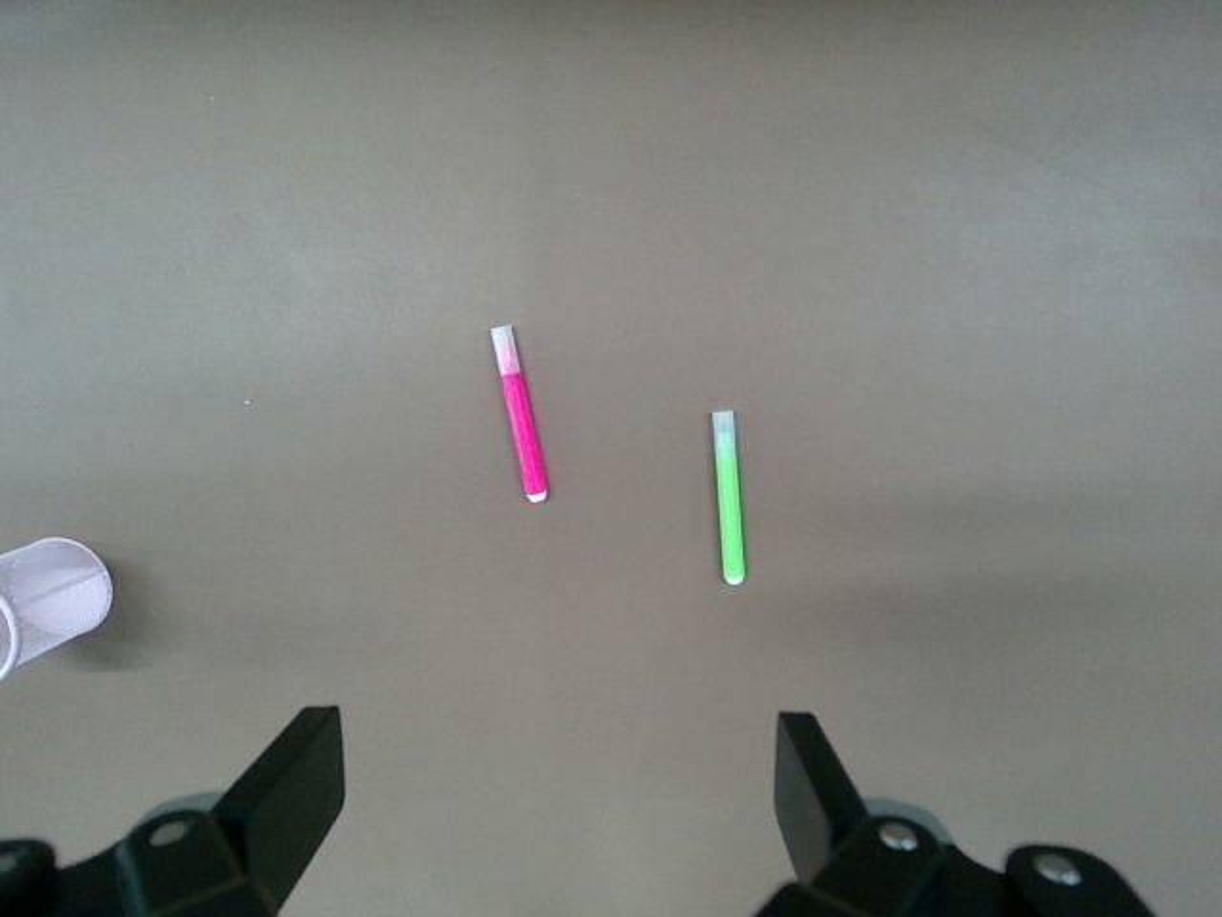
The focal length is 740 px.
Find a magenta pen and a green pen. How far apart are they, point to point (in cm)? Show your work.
Magenta pen: pixel (503, 335), depth: about 55.2 cm
Green pen: pixel (722, 419), depth: about 55.5 cm
Difference across the image: about 17.6 cm
Depth difference = 55.5 - 55.2 = 0.3 cm
Distance = sqrt(difference across the image^2 + depth difference^2) = sqrt(17.6^2 + 0.3^2) = 17.6 cm
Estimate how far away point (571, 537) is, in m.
0.574
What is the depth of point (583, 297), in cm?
54.9
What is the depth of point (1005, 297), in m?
0.539
